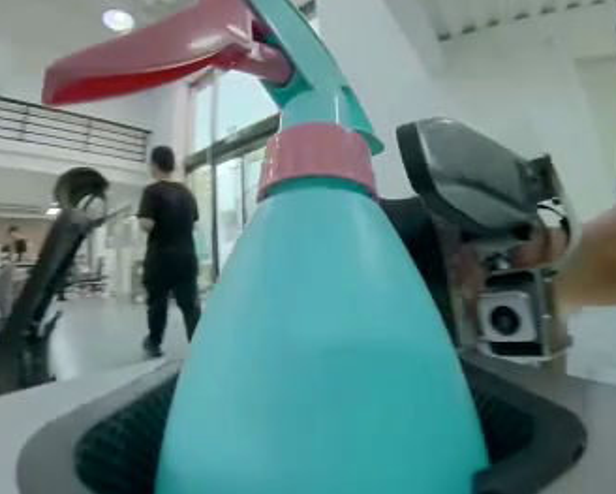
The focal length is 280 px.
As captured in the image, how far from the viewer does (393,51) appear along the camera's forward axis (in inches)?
92.79

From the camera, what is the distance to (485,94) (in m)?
1.928

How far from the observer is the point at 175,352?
7.744ft

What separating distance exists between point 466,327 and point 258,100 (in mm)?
4444

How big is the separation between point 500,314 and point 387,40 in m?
3.153

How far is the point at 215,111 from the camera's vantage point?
447.5 cm

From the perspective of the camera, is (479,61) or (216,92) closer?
(479,61)

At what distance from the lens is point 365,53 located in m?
2.535

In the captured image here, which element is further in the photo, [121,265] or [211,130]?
[121,265]

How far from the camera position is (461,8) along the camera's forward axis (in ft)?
5.301

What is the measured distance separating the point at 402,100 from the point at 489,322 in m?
2.727

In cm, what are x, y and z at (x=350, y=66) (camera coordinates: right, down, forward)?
(44.6, -190.2, 264.3)

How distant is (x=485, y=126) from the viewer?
6.443ft

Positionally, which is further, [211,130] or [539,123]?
[211,130]

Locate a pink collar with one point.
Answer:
[318, 156]

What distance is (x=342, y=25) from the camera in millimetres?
2670

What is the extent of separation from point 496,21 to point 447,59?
21.35 inches

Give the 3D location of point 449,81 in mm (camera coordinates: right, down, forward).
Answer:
(1245, -1431, 2087)
